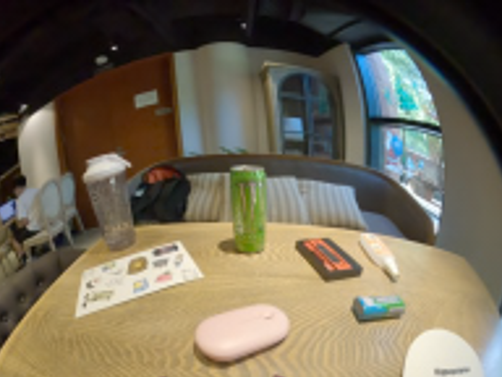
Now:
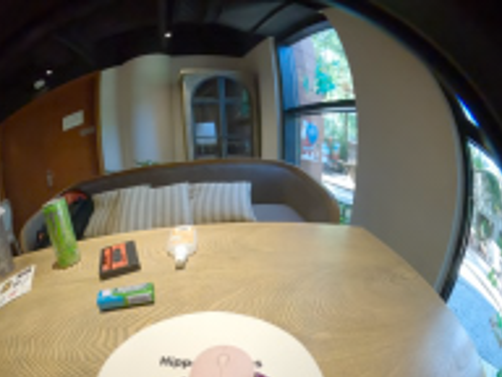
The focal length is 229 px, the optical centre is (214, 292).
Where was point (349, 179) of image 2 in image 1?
[433, 199]
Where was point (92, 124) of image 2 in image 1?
[169, 105]
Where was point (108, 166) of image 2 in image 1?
[187, 149]
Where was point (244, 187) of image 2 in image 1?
[350, 191]
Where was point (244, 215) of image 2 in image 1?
[358, 222]
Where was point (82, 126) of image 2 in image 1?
[157, 106]
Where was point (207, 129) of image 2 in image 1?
[294, 125]
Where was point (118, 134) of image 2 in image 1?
[199, 118]
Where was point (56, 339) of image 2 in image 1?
[321, 356]
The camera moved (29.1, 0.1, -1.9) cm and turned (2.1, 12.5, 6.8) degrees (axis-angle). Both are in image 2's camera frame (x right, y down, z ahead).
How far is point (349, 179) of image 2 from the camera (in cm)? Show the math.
In image 1: (433, 199)
Lens distortion: too large to triangulate
Estimated depth ≈ 124.9 cm
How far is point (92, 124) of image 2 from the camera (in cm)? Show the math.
In image 1: (169, 105)
Lens distortion: too large to triangulate
Estimated depth ≈ 199.3 cm
